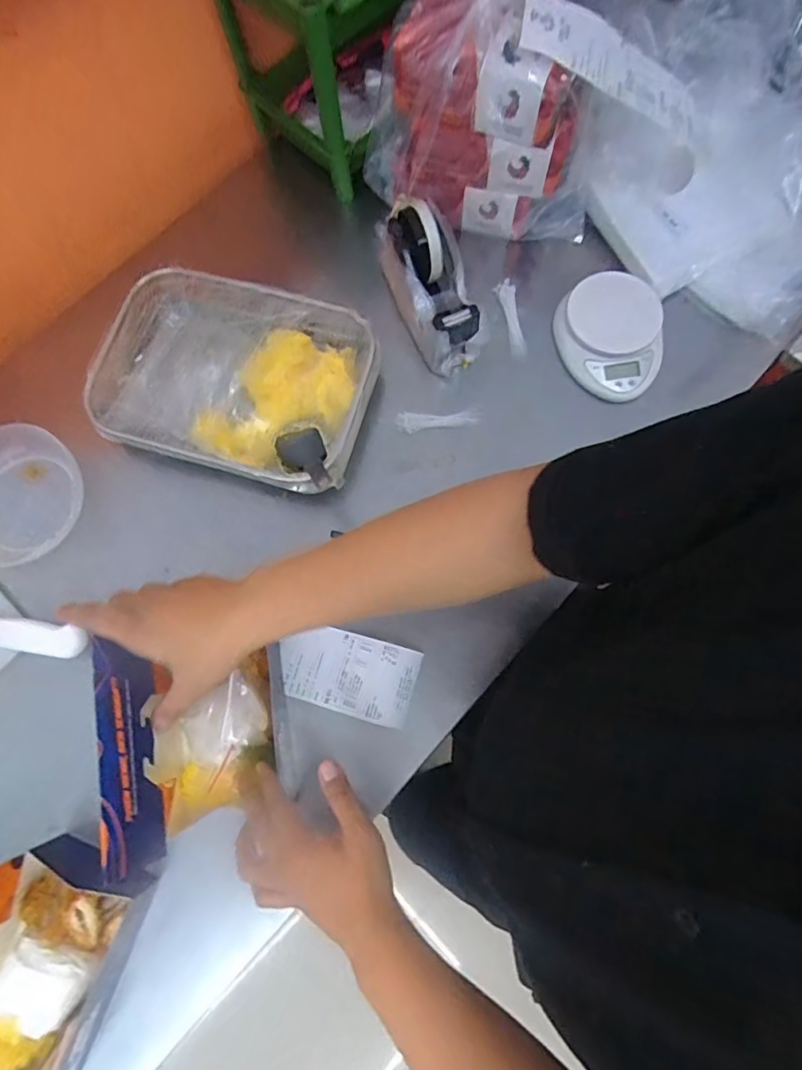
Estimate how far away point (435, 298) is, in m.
0.558
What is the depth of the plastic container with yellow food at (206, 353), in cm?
59.2
